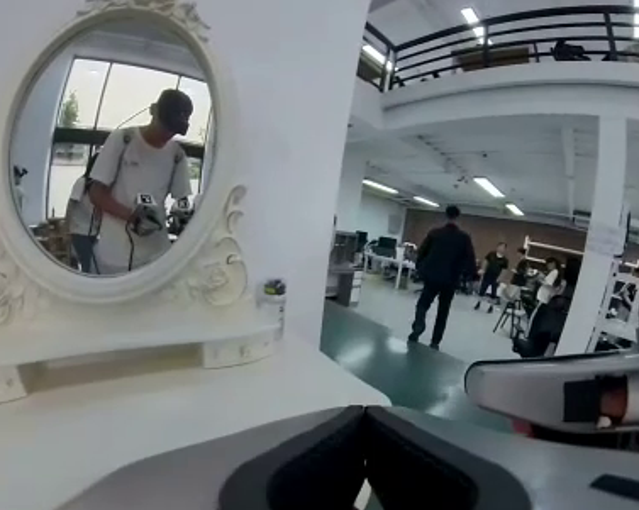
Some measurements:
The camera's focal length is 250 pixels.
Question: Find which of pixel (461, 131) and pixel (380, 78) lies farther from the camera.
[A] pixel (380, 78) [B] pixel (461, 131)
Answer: A

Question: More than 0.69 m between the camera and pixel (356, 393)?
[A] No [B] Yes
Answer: A

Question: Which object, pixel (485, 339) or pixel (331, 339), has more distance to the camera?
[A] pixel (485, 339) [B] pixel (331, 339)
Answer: A

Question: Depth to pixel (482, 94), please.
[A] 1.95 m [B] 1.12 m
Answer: A

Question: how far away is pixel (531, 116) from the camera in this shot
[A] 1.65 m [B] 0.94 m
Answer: A

